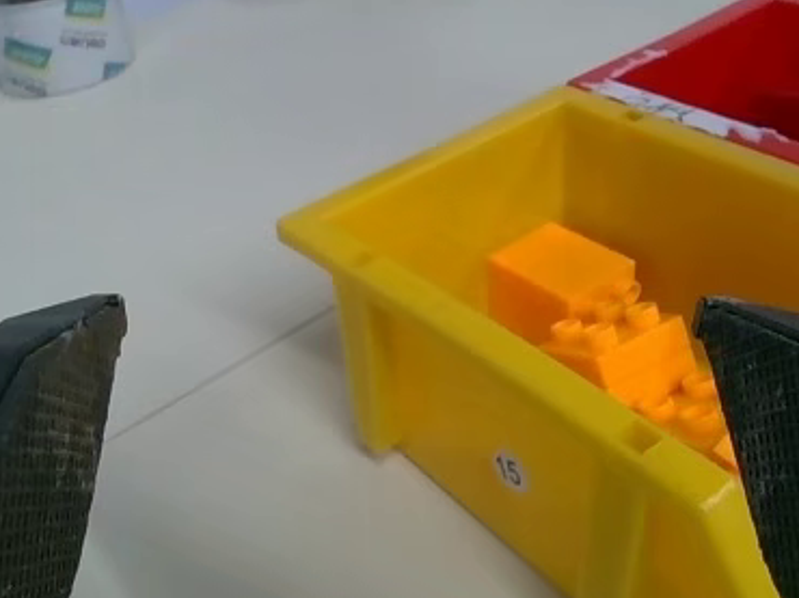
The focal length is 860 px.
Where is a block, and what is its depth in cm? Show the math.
Location: (556, 273)
Endpoints: (489, 307), (614, 252)
Size in the image = √((614 - 489)² + (307 - 252)²) = 137 px
Actual size ≈ 4.5 cm
Depth = focal length · actual size / size in the image = 860 · 4.5 / 137 = 28.2 cm
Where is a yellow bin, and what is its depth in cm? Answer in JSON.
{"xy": [638, 525], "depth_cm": 17.1}
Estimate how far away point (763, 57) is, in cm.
33.8
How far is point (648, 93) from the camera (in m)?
0.282
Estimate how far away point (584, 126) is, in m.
0.284
